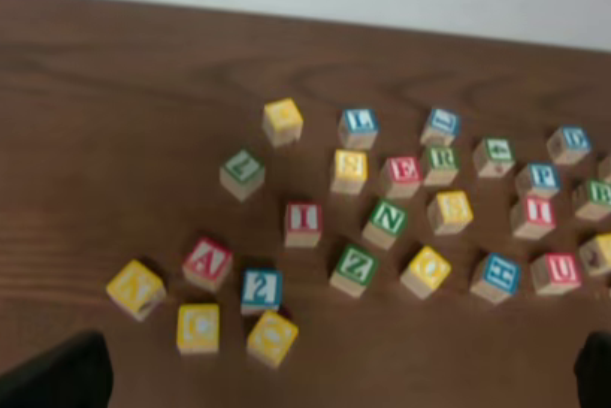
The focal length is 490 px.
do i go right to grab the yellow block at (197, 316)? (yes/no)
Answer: no
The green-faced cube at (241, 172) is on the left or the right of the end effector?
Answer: left
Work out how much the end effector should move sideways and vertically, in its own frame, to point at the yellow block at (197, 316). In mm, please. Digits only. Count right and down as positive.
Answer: [-108, 178]
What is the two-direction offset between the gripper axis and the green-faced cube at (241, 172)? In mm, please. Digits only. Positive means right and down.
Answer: [-88, 108]
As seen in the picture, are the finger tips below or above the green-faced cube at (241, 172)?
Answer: below
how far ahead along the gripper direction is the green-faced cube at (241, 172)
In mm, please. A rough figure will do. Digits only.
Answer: 327
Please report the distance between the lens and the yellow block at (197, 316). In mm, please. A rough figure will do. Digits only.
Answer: 369
